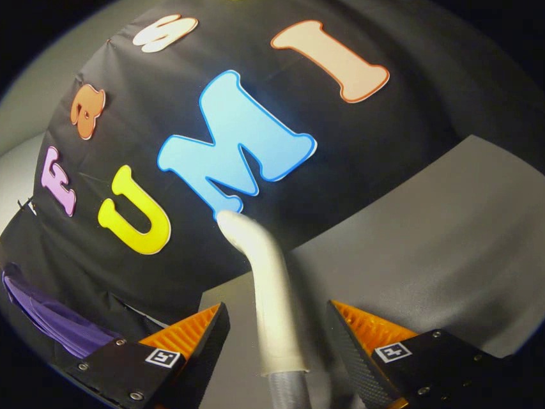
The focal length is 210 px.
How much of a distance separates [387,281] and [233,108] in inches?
18.34

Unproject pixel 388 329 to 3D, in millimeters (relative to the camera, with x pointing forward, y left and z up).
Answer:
(84, -66, -79)

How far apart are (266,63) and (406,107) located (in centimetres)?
34.9

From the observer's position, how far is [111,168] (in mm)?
528

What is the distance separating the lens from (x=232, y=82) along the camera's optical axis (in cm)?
39.8

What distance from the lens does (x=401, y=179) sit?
0.454m

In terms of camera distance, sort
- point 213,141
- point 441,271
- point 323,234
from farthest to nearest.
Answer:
point 213,141, point 323,234, point 441,271

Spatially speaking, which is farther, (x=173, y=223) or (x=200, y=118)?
(x=173, y=223)

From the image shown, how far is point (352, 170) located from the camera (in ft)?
1.515

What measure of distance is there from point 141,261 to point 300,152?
72.2 cm

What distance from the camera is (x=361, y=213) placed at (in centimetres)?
23.9

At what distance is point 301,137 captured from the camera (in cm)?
44.0

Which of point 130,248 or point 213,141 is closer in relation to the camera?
point 213,141

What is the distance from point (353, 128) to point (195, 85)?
39.3 centimetres

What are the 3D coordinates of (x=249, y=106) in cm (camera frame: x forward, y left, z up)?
(42.0, 5.1, 25.3)

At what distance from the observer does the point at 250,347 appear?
0.191m

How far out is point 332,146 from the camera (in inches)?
17.52

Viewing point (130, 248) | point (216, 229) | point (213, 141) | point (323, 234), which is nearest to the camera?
point (323, 234)

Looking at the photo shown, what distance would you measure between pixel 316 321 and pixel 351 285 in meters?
0.054

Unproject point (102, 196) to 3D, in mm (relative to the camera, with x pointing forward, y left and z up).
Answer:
(575, 614, 46)

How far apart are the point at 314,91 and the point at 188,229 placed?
0.539m

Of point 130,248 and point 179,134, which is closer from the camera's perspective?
point 179,134

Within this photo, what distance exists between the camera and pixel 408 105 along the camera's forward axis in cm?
37.6
